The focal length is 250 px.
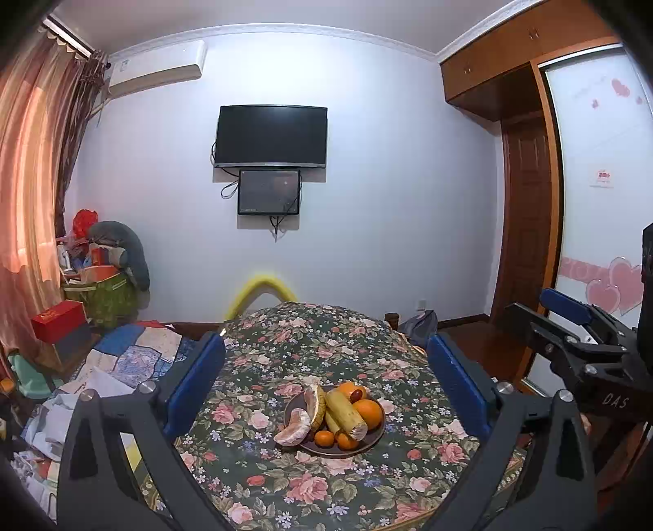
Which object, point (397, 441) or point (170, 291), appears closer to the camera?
point (397, 441)

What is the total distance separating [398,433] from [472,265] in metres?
2.088

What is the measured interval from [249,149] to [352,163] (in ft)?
2.311

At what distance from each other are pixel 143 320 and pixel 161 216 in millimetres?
819

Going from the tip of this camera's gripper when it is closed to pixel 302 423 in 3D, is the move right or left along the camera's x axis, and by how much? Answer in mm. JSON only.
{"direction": "left", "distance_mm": 43}

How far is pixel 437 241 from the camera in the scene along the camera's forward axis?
6.270 feet

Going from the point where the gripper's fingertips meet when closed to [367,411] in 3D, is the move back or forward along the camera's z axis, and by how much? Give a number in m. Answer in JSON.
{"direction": "forward", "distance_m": 0.255}

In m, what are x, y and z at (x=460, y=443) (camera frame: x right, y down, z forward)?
(0.255, 0.344, 0.338)

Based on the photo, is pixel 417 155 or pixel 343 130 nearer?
pixel 343 130

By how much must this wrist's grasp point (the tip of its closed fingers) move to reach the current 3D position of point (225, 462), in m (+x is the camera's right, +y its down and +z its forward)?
(-0.163, 0.283, 0.151)

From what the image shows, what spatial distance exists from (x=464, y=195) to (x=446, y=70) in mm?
1172

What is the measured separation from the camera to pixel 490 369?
1450 millimetres

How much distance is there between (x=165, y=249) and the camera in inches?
58.40

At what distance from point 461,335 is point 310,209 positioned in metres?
1.704

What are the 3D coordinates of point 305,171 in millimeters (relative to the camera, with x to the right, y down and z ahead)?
(-149, -613, 1596)

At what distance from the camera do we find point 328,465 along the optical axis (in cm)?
30.9

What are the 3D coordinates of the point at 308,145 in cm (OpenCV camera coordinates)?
(-12.3, -76.2, 149.5)

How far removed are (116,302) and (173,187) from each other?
0.856 meters

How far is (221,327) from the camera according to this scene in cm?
100.0

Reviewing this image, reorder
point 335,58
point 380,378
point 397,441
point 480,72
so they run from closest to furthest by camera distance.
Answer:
1. point 397,441
2. point 380,378
3. point 480,72
4. point 335,58

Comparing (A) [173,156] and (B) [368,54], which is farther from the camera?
(B) [368,54]

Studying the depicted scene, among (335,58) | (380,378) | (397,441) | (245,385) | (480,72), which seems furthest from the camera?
(335,58)

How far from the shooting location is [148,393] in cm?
6.4

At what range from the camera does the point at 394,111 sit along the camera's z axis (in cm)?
162.7

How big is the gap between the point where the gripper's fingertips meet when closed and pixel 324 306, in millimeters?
862

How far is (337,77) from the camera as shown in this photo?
1.495 m

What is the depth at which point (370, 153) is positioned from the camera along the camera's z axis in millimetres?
1661
